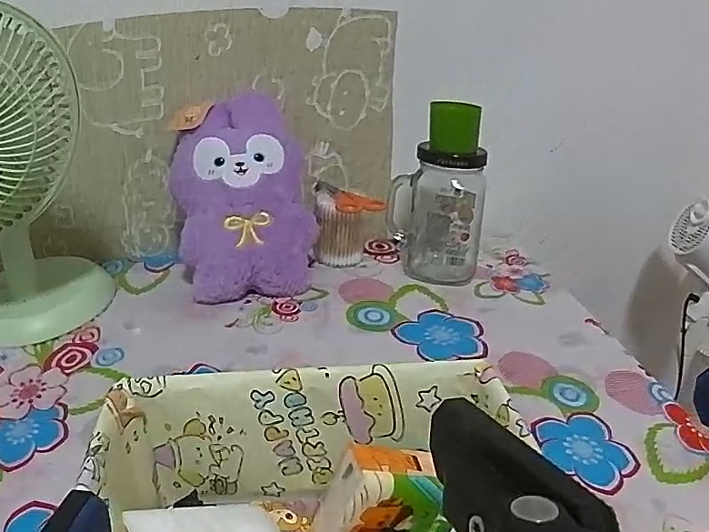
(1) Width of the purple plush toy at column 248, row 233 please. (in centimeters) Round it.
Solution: 13 cm
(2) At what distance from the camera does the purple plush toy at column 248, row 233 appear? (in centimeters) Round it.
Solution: 53 cm
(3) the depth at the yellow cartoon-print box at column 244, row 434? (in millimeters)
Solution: 290 mm
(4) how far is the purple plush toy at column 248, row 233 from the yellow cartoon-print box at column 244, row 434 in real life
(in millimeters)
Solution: 291 mm
